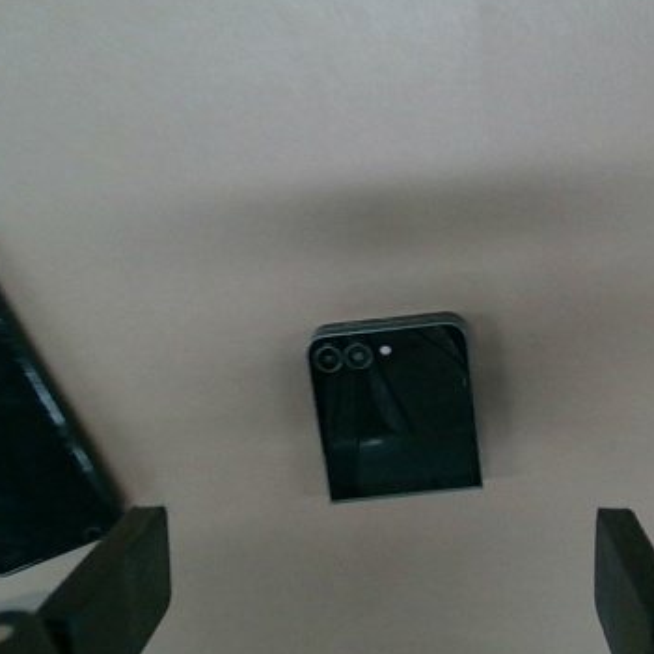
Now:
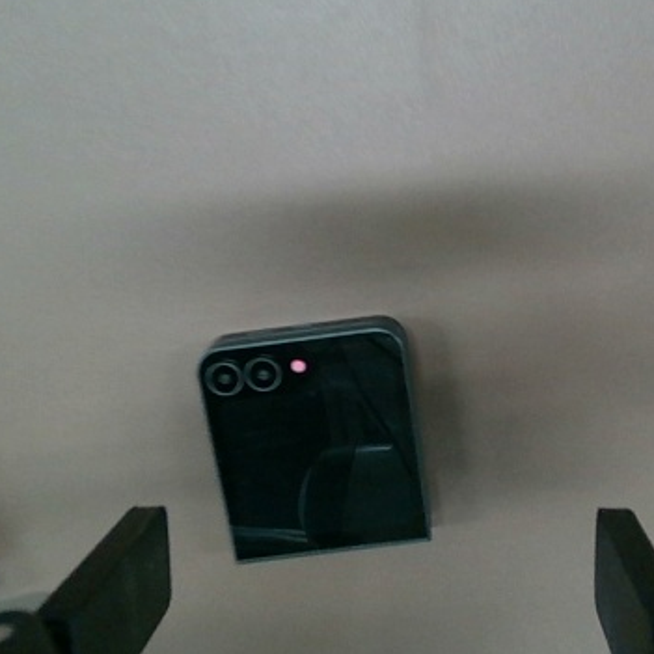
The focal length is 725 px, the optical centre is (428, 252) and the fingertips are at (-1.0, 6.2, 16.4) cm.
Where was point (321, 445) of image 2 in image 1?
[400, 411]
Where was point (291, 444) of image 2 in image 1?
[377, 410]
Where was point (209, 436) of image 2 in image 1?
[314, 402]
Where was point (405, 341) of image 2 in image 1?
[467, 331]
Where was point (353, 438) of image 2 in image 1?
[425, 406]
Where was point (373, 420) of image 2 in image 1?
[442, 392]
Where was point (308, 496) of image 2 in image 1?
[388, 451]
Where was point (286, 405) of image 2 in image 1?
[374, 379]
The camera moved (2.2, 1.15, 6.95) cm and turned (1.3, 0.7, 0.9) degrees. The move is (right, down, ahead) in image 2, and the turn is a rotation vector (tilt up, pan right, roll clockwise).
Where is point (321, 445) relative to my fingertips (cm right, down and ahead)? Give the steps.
In image 1: (400, 411)
Lens distortion: small
Without the rotation = (400, 411) rotated by (-1.3, -0.7, -0.9) degrees = (394, 429)
Disparity in x = 394 - 321 = 73 px
Pixels from centre = 394 - 428 = -34 px
Depth = (focal length * move right - pixels from centre * move ahead) / disparity = (725 * 2.2 - (-34) * 6.95) / 73 = (1595 - (-236.3)) / 73 = 1831.3 / 73 = 25.1 cm
Right of the camera = (x - centre x) * depth / focal length = (321 - 428) * 25.1 / 725 = -3.7 cm
Down from the camera = (y - centre y) * depth / focal length = (445 - 252) * 25.1 / 725 = 6.7 cm
Offset = (right, down, depth) - fingertips = (-3.7, 6.7, 25.1) - (-1.0, 6.2, 16.4) = (-2.7, 0.5, 8.7) cm
Would closing now pinch that exact spot? no
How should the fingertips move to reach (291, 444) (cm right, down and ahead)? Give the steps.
In image 1: (377, 410)
Lens distortion: small
Without the rotation = (377, 410) rotated by (-1.3, -0.7, -0.9) degrees = (370, 428)
Disparity in x = 370 - 291 = 79 px
Pixels from centre = 370 - 428 = -58 px
Depth = (focal length * move right - pixels from centre * move ahead) / disparity = (725 * 2.2 - (-58) * 6.95) / 79 = (1595 - (-403.1)) / 79 = 1998.1 / 79 = 25.3 cm
Right of the camera = (x - centre x) * depth / focal length = (291 - 428) * 25.3 / 725 = -4.8 cm
Down from the camera = (y - centre y) * depth / focal length = (444 - 252) * 25.3 / 725 = 6.7 cm
Offset = (right, down, depth) - fingertips = (-4.8, 6.7, 25.3) - (-1.0, 6.2, 16.4) = (-3.8, 0.5, 8.9) cm
Would closing now pinch that exact spot? no
